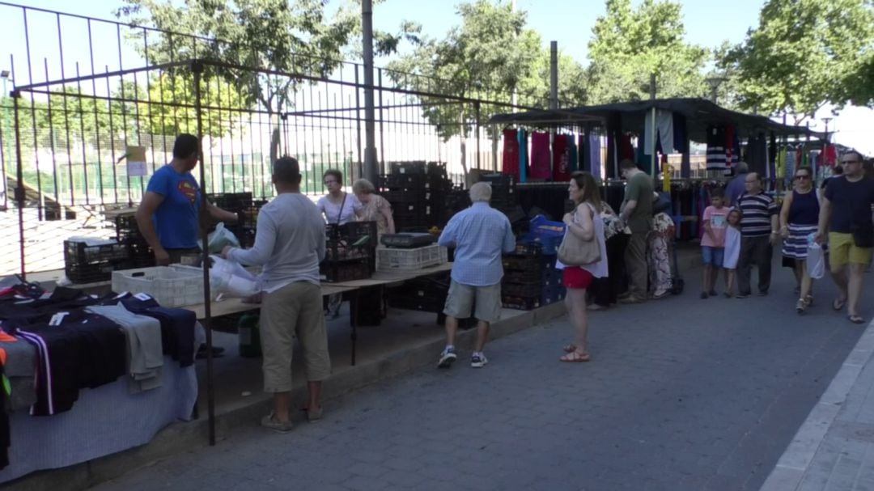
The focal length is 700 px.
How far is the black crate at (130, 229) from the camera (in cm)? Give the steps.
Endpoints: (114, 217), (142, 239)
Actual size ≈ 33.9 cm
Apparent size = sqrt((142 - 114)^2 + (239 - 217)^2) = 36 px
Depth = focal length * actual size / apparent size = 700 * 33.9 / 36 = 659.2 cm
